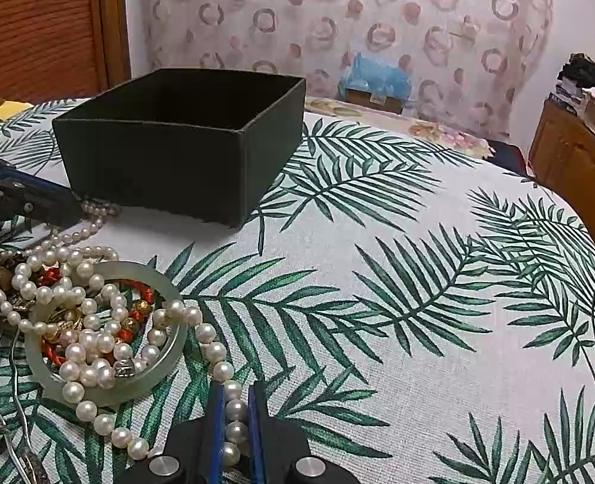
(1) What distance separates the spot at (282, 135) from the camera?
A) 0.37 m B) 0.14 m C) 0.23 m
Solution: C
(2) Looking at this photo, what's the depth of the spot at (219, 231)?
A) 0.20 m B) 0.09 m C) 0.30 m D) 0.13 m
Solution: A
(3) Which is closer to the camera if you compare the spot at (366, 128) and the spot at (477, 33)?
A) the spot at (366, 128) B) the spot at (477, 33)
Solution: A
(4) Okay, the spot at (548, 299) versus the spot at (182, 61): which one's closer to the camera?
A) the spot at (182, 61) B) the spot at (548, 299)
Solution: B
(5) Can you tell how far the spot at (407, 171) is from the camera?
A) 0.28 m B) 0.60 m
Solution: A
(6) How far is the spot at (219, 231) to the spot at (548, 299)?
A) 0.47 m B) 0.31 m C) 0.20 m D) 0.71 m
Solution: C
